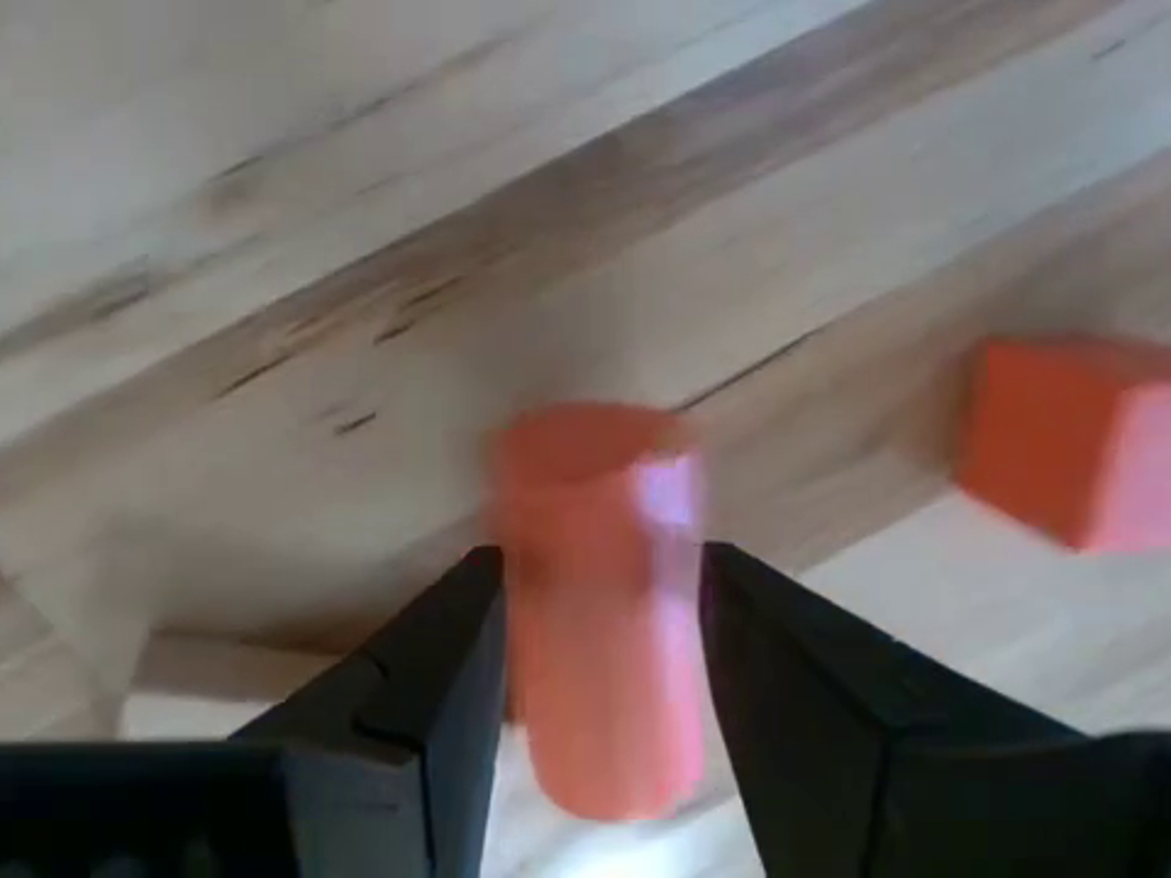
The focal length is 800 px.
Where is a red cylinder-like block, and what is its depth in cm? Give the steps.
Pixel: (591, 640)
Edges: (595, 402), (604, 817)
Span in pixels = sqrt((604 - 595)^2 + (817 - 402)^2) = 415 px
True span ≈ 6.5 cm
Depth = focal length * true span / span in pixels = 800 * 6.5 / 415 = 12.5 cm
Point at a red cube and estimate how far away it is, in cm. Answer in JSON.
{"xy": [1111, 440], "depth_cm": 12.8}
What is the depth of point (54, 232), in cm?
10.8
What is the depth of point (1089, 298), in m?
0.15
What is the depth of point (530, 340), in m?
0.13
